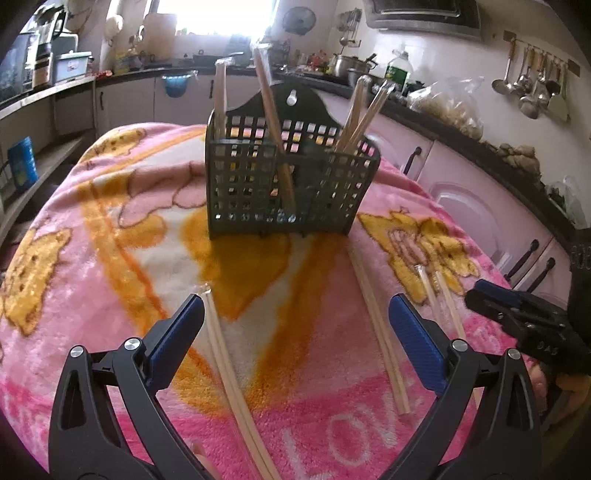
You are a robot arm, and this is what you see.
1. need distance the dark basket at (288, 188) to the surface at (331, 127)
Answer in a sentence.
The real-world distance between the dark basket at (288, 188) and the surface at (331, 127) is approximately 4.3 in.
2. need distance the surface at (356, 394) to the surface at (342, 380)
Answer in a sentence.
The real-world distance between the surface at (356, 394) and the surface at (342, 380) is approximately 0.7 in.
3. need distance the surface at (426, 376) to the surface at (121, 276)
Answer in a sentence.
The real-world distance between the surface at (426, 376) and the surface at (121, 276) is approximately 9.5 in.
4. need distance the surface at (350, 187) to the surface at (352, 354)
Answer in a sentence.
The real-world distance between the surface at (350, 187) and the surface at (352, 354) is approximately 6.8 in.
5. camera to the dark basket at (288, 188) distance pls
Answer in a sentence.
The depth of the dark basket at (288, 188) is 9.0 in.
